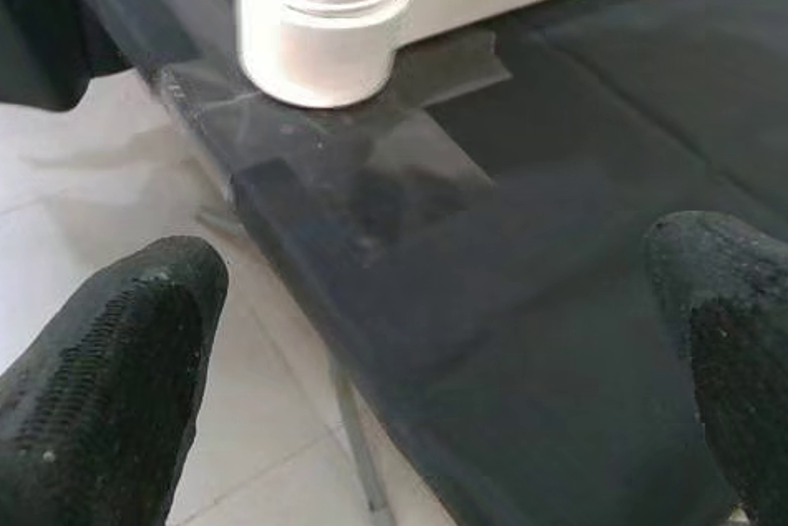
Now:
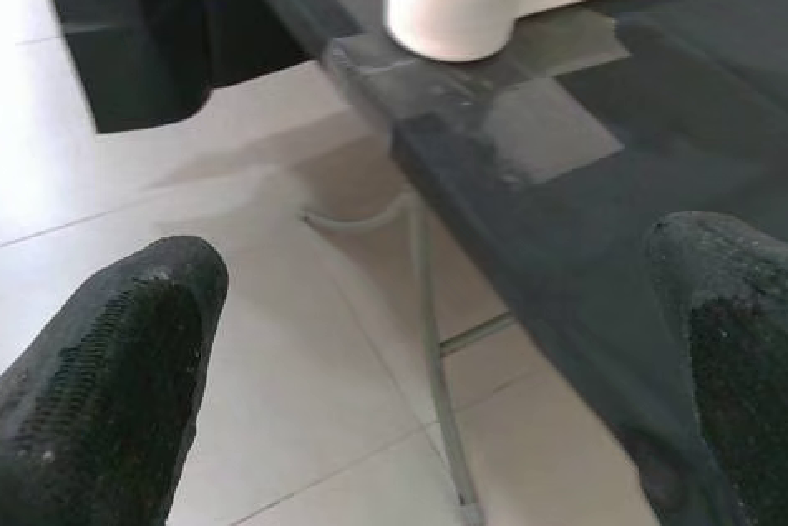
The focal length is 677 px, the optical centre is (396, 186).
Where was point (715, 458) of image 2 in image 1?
on the gripper
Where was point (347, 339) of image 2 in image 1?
[249, 343]
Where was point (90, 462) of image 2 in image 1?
on the gripper
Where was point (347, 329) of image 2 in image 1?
[249, 333]
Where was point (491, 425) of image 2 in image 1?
hidden
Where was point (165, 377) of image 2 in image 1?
on the gripper
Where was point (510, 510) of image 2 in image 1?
[420, 508]
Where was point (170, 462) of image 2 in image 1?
on the gripper
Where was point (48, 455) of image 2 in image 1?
on the gripper
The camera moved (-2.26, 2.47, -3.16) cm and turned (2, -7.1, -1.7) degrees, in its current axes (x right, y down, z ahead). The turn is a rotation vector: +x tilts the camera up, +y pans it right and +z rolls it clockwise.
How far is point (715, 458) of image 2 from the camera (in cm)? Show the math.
Same point in image 1: it moves with the camera, so can't triangulate
Estimated depth ≈ 8.1 cm
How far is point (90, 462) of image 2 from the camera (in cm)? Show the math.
Same point in image 1: it moves with the camera, so can't triangulate
Estimated depth ≈ 6.1 cm
